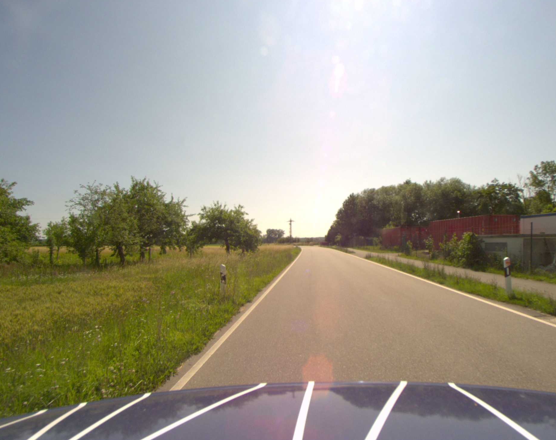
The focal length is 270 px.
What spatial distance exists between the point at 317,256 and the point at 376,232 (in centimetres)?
3935

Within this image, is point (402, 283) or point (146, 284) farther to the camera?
point (402, 283)

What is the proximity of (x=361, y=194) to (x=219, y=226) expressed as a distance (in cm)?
5581

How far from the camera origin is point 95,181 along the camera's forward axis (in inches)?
835

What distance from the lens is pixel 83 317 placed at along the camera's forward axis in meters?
5.31

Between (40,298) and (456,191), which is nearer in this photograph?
(40,298)

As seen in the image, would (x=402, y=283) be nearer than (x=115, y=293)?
No

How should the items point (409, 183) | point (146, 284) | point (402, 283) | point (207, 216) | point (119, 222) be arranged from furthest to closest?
1. point (409, 183)
2. point (207, 216)
3. point (119, 222)
4. point (402, 283)
5. point (146, 284)

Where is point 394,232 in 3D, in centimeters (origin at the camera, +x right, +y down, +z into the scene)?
(1485, 156, 3288)

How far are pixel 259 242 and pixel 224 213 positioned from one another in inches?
172

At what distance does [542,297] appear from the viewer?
6581 mm

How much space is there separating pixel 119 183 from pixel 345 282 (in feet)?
79.3

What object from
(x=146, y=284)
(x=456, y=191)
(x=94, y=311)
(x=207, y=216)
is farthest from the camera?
(x=456, y=191)

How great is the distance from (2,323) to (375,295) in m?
7.97

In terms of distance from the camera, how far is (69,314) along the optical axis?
17.5ft

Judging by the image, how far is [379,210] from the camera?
6480 centimetres

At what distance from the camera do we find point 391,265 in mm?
15583

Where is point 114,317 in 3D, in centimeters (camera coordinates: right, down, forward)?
(-306, 188, 551)

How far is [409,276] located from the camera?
11.8 m

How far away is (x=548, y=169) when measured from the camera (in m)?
45.4

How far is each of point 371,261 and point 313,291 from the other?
506 inches

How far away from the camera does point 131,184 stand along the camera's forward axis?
92.6ft

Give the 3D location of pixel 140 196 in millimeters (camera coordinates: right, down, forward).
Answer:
(-11436, -1830, 25234)
